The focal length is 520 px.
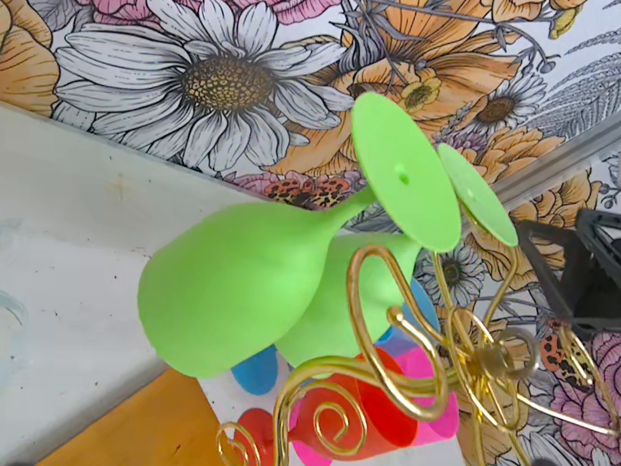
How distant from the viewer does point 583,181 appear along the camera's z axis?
2.866 feet

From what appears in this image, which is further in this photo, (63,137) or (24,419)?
(63,137)

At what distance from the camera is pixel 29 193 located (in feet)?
1.546

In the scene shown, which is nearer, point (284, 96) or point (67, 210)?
point (67, 210)

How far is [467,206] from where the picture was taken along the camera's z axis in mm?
311

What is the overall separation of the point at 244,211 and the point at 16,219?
28.7 cm

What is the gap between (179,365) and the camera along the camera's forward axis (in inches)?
11.69

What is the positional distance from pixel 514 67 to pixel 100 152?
52.2 cm

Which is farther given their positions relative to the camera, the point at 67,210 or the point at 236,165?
the point at 236,165

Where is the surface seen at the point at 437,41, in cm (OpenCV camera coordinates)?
(14.5, -21.1, 60.2)

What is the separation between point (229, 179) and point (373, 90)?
231 mm

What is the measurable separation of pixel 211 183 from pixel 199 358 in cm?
41.2

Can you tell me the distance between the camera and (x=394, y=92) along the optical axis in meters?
0.656

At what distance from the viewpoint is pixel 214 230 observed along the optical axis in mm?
275

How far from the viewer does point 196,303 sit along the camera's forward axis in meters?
0.272

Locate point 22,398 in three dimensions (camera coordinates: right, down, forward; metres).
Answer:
(-0.223, 0.118, 0.395)

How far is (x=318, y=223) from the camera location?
0.260 metres
